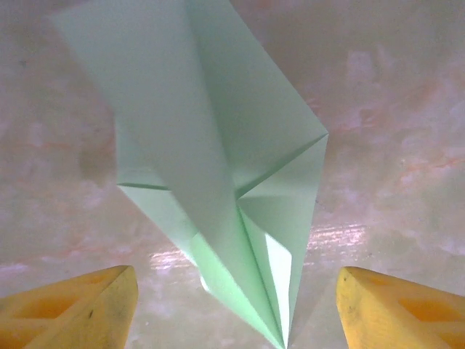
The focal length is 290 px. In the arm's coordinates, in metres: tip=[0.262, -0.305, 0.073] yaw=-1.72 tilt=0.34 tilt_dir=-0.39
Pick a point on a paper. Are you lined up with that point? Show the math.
Paper: pixel (221, 145)
Going straight down, the gripper lands at: (229, 221)
Offset right in the image ~ -0.003 m
Offset up in the image ~ 0.035 m
Image right, in the arm's axes = (cos(yaw), sin(yaw)) = (cos(-1.72), sin(-1.72)) = (-0.149, -0.989)
Image up, in the arm's axes = (-sin(yaw), cos(yaw)) = (0.989, -0.149)
Move = offset right * image right + offset up * image up = -0.003 * (-0.149, -0.989) + 0.035 * (0.989, -0.149) = (0.035, -0.002) m
New position = tip + move = (0.262, -0.305) + (0.035, -0.002) = (0.297, -0.307) m
Distance to move = sqrt(0.035**2 + (-0.002)**2) = 0.035 m
Lined up (within 0.02 m)? 0.035 >= 0.02, so no
